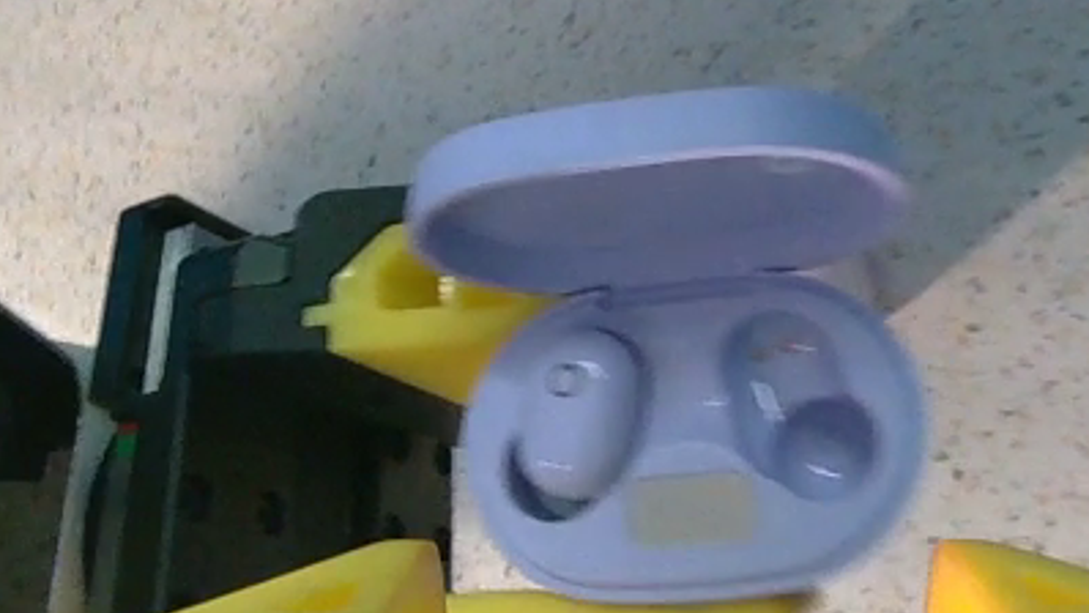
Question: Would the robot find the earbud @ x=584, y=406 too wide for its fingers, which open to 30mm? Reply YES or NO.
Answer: NO

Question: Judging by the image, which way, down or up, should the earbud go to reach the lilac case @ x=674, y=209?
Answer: up

